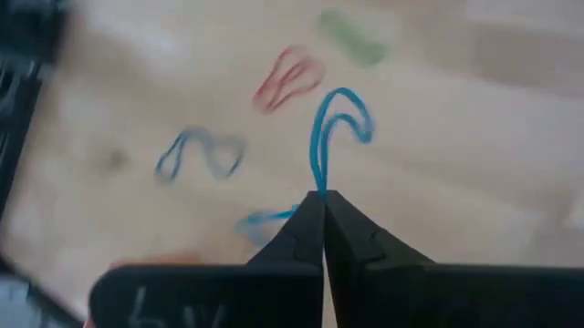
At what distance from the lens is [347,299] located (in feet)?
0.247

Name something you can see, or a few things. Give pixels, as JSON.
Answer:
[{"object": "band", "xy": [318, 182]}]

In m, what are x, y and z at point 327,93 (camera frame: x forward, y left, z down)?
(0.296, -0.036, -0.071)

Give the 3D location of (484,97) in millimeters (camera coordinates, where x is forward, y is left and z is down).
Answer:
(248, -164, -56)

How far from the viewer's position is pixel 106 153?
39.3 centimetres

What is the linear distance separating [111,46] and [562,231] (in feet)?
1.743

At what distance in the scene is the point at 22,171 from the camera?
17.71 inches

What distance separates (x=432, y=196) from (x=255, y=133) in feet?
0.600

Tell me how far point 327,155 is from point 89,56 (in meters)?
0.374

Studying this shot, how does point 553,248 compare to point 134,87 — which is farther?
point 134,87

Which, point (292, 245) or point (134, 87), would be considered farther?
point (134, 87)

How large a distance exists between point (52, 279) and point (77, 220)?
0.094 m

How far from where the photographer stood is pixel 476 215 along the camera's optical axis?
9.63 inches

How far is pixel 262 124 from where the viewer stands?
0.318 m

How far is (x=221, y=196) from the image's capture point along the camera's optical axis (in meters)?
0.329

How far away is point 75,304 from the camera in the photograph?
39.4 cm

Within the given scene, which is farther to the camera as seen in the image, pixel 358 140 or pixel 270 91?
pixel 270 91

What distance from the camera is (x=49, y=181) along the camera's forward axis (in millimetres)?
428
